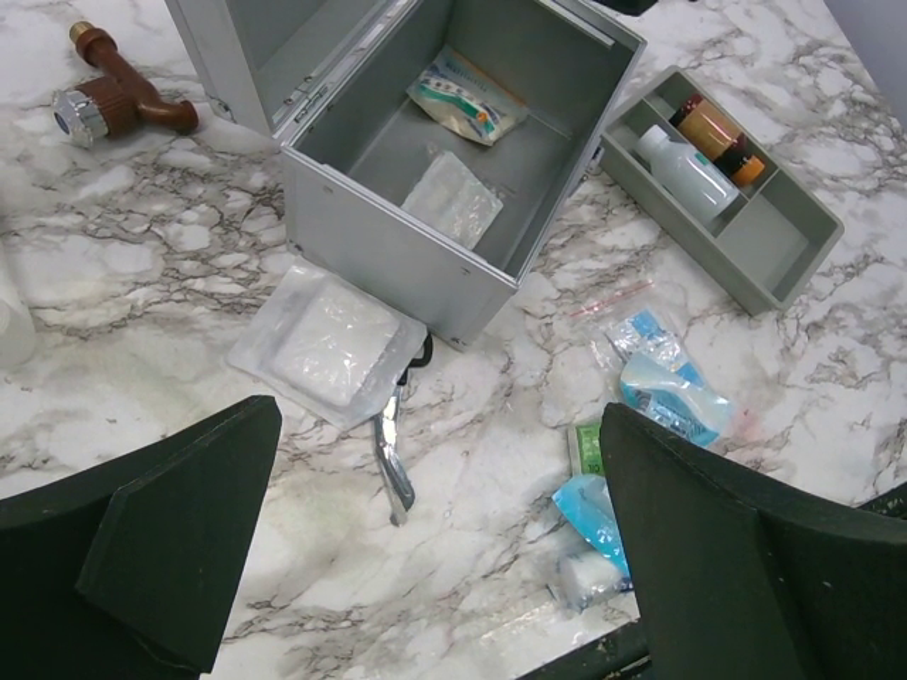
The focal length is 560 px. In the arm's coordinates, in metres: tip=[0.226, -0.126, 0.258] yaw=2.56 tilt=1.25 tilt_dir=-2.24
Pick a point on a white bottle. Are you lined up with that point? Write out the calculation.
White bottle: pixel (680, 165)
Spot straight below the gripper: (354, 503)
Error right in the image ≈ 0.268 m
Error up in the image ≈ 0.293 m
Image right, in the arm's axes = (cos(yaw), sin(yaw)) = (cos(2.56), sin(2.56)) = (-0.836, 0.549)
Image up, in the arm's axes = (-sin(yaw), cos(yaw)) = (-0.549, -0.836)
Move = error right × image right + error up × image up = 0.268 × (-0.836, 0.549) + 0.293 × (-0.549, -0.836) = (-0.385, -0.098) m
Target = tip + move = (0.226, -0.126) + (-0.385, -0.098) = (-0.159, -0.224) m
Distance to move = √((-0.385)² + (-0.098)²) = 0.397 m
Lined up (within 0.02 m)? 0.397 ≥ 0.02, so no
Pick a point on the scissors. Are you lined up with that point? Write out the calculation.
Scissors: pixel (394, 462)
Spot straight below the gripper: (354, 503)
Error right in the image ≈ 0.026 m
Error up in the image ≈ 0.028 m
Image right, in the arm's axes = (cos(yaw), sin(yaw)) = (cos(2.56), sin(2.56)) = (-0.836, 0.549)
Image up, in the arm's axes = (-sin(yaw), cos(yaw)) = (-0.549, -0.836)
Move = error right × image right + error up × image up = 0.026 × (-0.836, 0.549) + 0.028 × (-0.549, -0.836) = (-0.037, -0.009) m
Target = tip + move = (0.226, -0.126) + (-0.037, -0.009) = (0.189, -0.135) m
Distance to move = √((-0.037)² + (-0.009)²) = 0.038 m
Lined up (within 0.02 m)? 0.038 ≥ 0.02, so no
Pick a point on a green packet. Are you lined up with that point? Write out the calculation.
Green packet: pixel (584, 446)
Spot straight below the gripper: (354, 503)
Error right in the image ≈ 0.162 m
Error up in the image ≈ 0.041 m
Image right, in the arm's axes = (cos(yaw), sin(yaw)) = (cos(2.56), sin(2.56)) = (-0.836, 0.549)
Image up, in the arm's axes = (-sin(yaw), cos(yaw)) = (-0.549, -0.836)
Move = error right × image right + error up × image up = 0.162 × (-0.836, 0.549) + 0.041 × (-0.549, -0.836) = (-0.158, 0.055) m
Target = tip + move = (0.226, -0.126) + (-0.158, 0.055) = (0.068, -0.071) m
Distance to move = √((-0.158)² + 0.055²) = 0.167 m
Lined up (within 0.02 m)? 0.167 ≥ 0.02, so no
